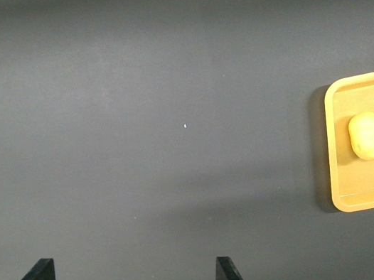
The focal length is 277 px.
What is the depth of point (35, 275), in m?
0.129
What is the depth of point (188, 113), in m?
0.551
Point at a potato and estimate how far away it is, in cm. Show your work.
Position in the image: (364, 136)
Endpoints: (363, 112), (363, 159)
Apparent size = 159 - 112 = 47 px
True size ≈ 9.0 cm
Distance = focal length * true size / apparent size = 277 * 9.0 / 47 = 53.0 cm
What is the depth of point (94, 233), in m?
0.602
